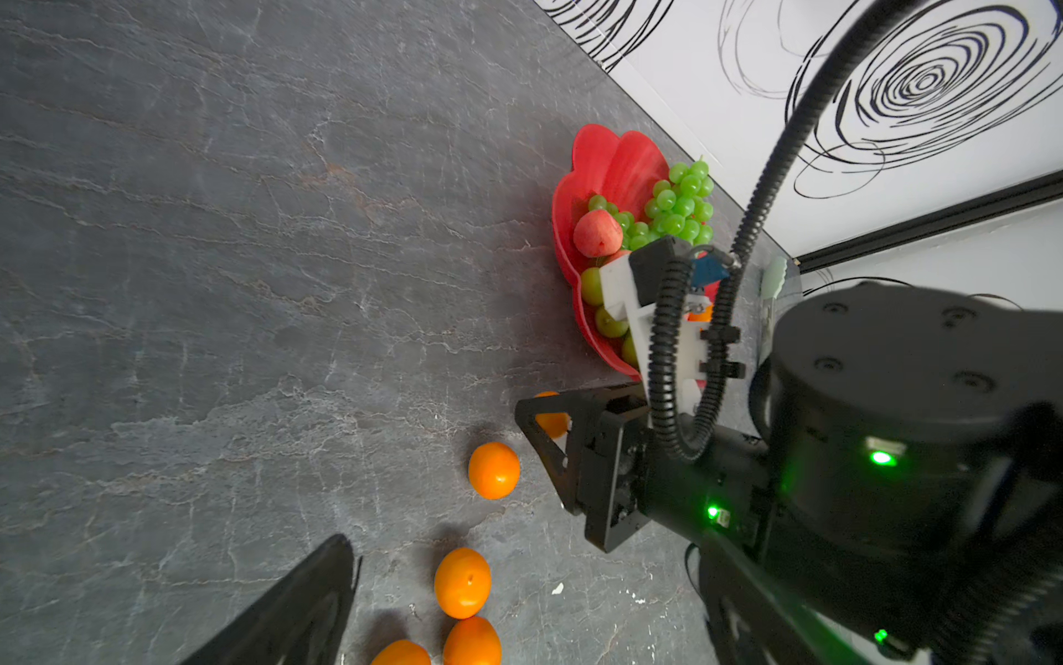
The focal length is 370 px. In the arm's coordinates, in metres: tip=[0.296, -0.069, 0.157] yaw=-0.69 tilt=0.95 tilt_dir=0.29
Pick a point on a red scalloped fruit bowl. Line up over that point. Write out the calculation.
Red scalloped fruit bowl: at (618, 164)
Spot straight below the gripper: (365, 494)
Gap right in the image ≈ 0.205 m
Gap up in the image ≈ 0.282 m
Image right, in the arm's axes = (cos(yaw), sin(yaw)) = (cos(-0.69), sin(-0.69)) = (0.771, -0.637)
Image up, in the arm's axes = (-sin(yaw), cos(yaw)) = (0.637, 0.771)
Move = gap right × image right + gap up × image up = 0.205 × (0.771, -0.637) + 0.282 × (0.637, 0.771) = (0.338, 0.087) m
Target = tip + move = (0.296, -0.069) + (0.338, 0.087) = (0.634, 0.018) m
Length of the move = √(0.338² + 0.087²) = 0.349 m
Lined up to begin with (within 0.02 m)? 0.349 ≥ 0.02, so no
